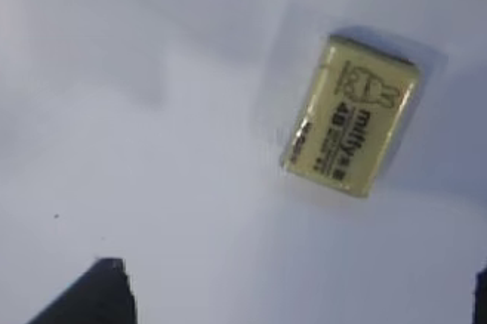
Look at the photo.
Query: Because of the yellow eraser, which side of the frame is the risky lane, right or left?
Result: right
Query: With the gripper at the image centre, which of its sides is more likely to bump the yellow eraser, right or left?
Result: right
